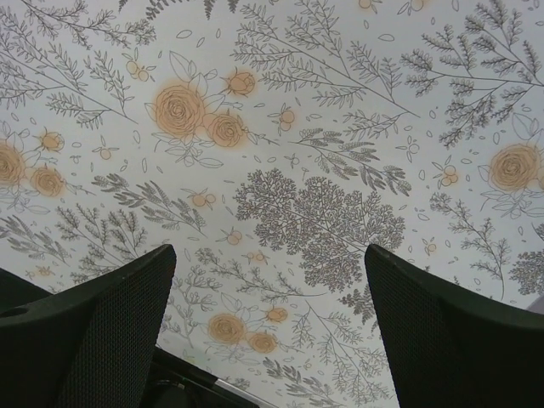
Between the bench at pixel (x=323, y=127) and the spot at (x=343, y=36), the distance is 0.07 m.
Between the spot at (x=269, y=337) and the spot at (x=298, y=51), the distance is 0.27 m.
Between the spot at (x=343, y=117) and the spot at (x=81, y=356), the distance is 0.24 m.
Between the spot at (x=40, y=117) and the spot at (x=82, y=289), the distance is 0.25 m.
The estimated depth of the bench at pixel (x=323, y=127) from the camera is 0.27 m.
